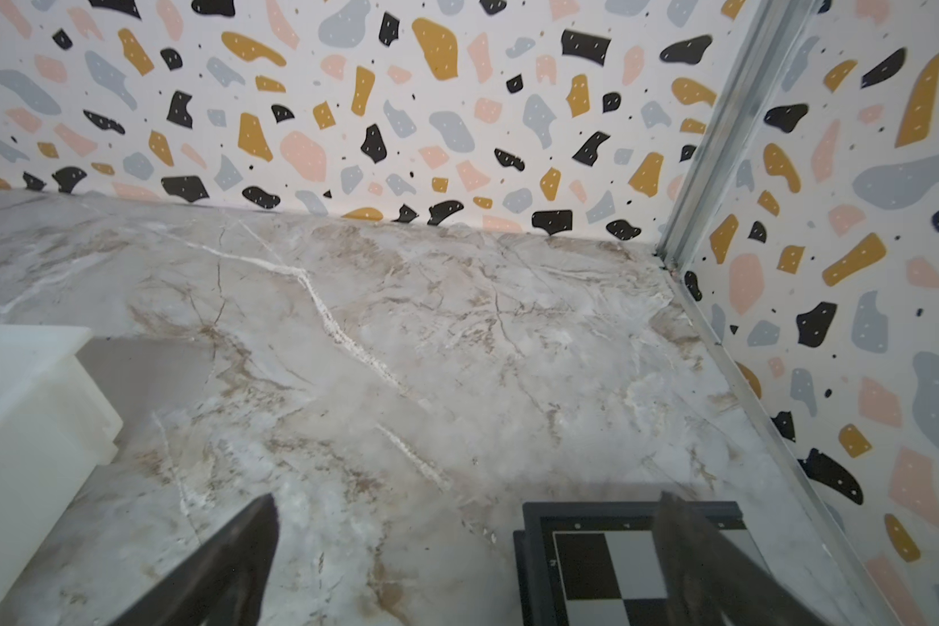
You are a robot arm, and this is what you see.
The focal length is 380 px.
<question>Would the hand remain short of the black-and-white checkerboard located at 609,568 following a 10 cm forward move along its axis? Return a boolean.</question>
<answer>false</answer>
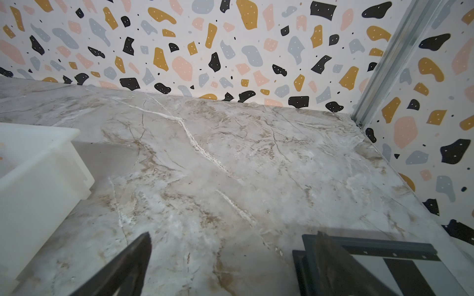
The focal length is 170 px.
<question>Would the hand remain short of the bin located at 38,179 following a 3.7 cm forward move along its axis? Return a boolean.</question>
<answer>true</answer>
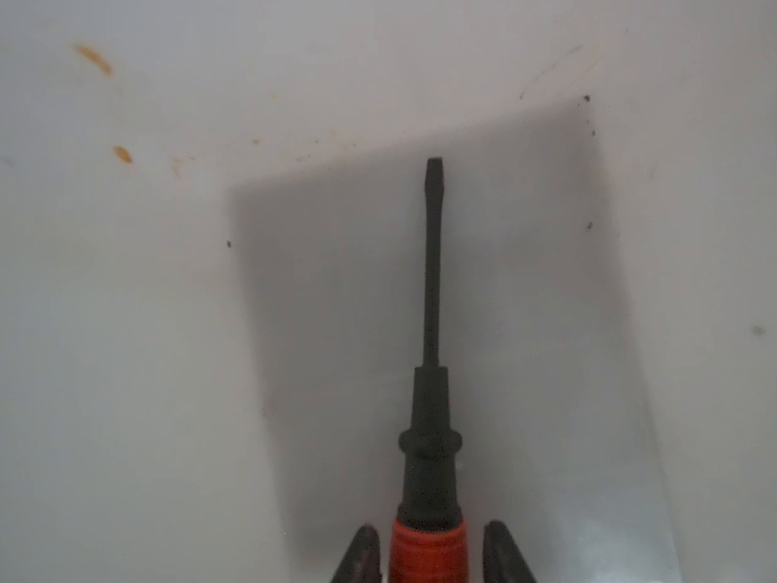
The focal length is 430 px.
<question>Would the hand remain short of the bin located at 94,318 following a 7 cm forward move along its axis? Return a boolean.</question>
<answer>false</answer>
